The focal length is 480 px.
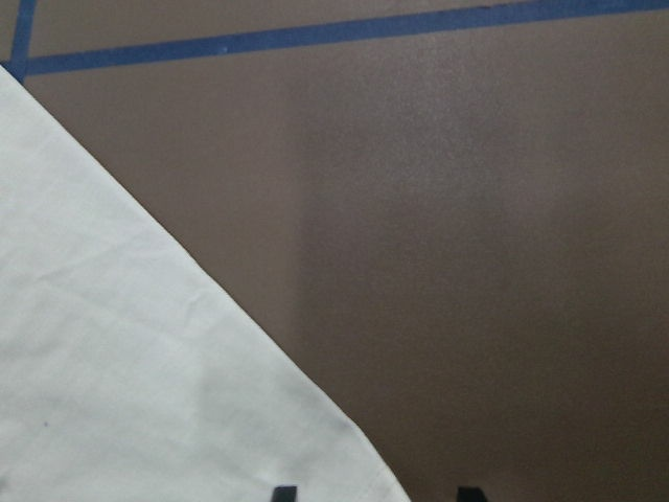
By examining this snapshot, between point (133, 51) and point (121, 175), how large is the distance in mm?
63

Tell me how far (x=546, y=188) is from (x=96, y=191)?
0.192 metres

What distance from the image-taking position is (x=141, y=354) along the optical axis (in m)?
0.199

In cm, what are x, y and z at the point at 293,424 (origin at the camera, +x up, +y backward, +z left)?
(-6.6, -18.3, 1.6)

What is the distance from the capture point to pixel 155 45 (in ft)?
0.759

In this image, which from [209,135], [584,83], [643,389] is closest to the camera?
[643,389]

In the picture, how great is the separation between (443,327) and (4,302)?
19.1 centimetres

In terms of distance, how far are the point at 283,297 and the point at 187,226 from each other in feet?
0.177

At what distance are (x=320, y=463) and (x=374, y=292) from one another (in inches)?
2.62

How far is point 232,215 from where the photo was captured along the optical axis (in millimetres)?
206

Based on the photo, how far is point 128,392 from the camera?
0.645 feet

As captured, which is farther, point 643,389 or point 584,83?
point 584,83

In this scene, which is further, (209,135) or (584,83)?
(209,135)

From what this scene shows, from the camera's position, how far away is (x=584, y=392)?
0.557ft

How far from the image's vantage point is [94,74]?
234 millimetres

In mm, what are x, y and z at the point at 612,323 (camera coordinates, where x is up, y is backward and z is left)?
(-27, -173, -99)

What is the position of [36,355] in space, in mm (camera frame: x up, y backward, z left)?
(-45, -207, 129)

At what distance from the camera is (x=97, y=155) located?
0.737 feet

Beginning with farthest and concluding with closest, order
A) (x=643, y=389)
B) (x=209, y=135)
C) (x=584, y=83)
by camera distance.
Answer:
(x=209, y=135) → (x=584, y=83) → (x=643, y=389)

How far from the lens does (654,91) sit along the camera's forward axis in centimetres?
18.7

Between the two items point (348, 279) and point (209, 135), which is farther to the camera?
point (209, 135)

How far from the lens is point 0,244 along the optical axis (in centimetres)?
22.2

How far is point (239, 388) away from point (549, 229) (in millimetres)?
134
